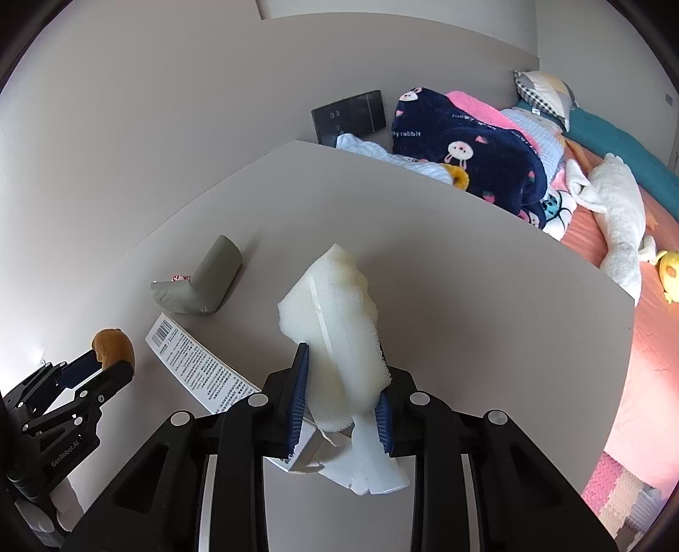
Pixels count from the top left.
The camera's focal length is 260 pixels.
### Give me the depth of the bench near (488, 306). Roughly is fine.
15 cm, roughly.

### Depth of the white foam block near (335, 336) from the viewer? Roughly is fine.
About 11 cm from the camera.

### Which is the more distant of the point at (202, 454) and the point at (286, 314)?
The point at (286, 314), it's more distant.

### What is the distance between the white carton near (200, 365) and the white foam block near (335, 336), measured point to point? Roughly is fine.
Close to 8 cm.

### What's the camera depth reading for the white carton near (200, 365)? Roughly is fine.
About 13 cm.

